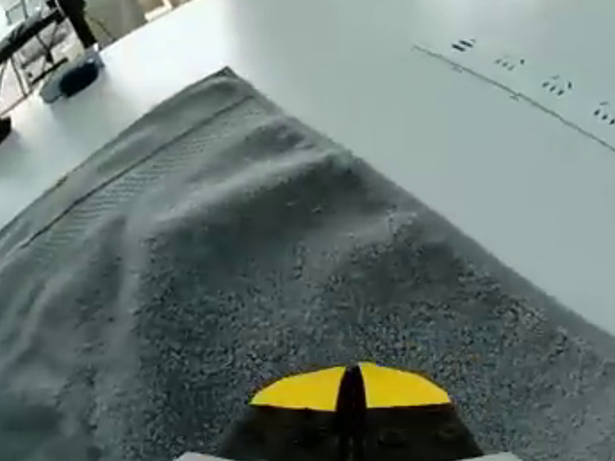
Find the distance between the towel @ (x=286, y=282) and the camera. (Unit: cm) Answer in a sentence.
The z-distance from the camera to the towel @ (x=286, y=282) is 16.2 centimetres.
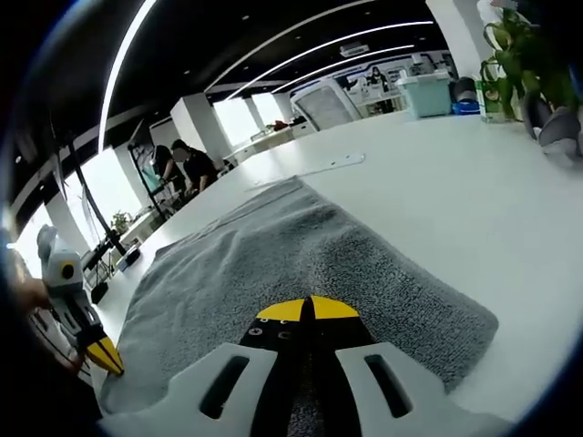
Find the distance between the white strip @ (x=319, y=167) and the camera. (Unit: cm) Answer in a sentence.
The z-distance from the camera to the white strip @ (x=319, y=167) is 38.2 centimetres.
